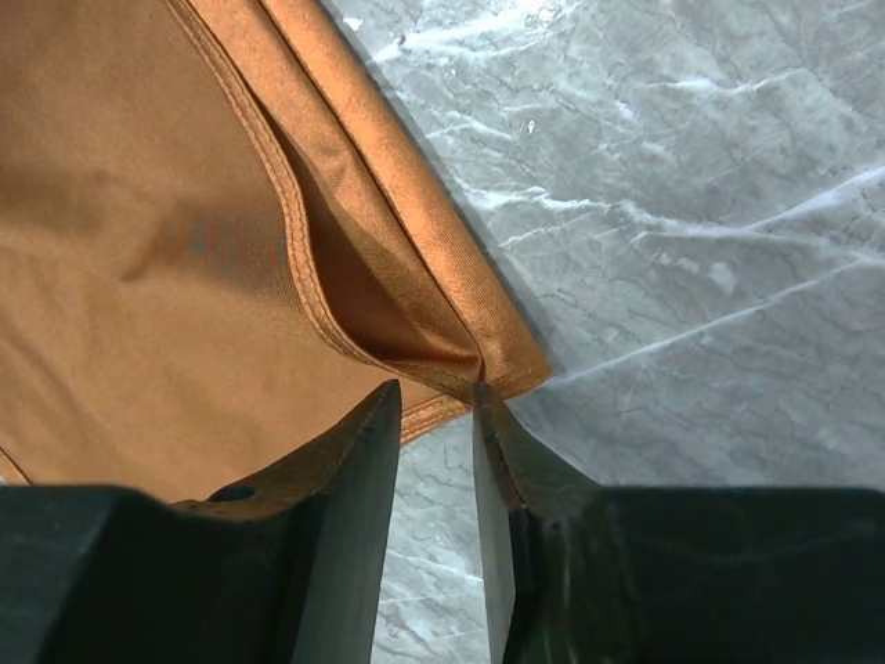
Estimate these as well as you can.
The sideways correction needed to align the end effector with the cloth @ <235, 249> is sixty-five millimetres left.
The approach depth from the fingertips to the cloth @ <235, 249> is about forty-nine millimetres.
